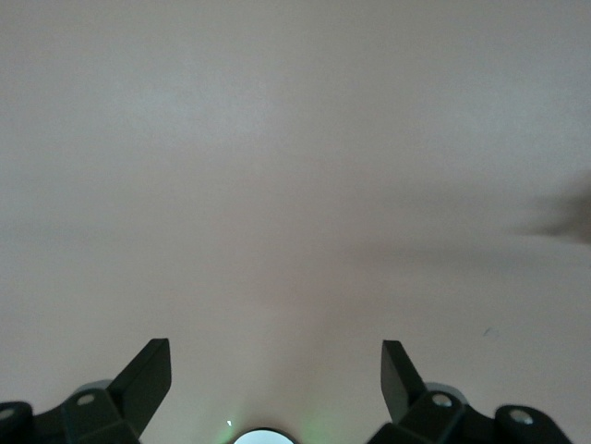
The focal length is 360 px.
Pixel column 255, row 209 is 0 cm above the table.
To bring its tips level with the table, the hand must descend 45 cm.
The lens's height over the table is 60 cm.
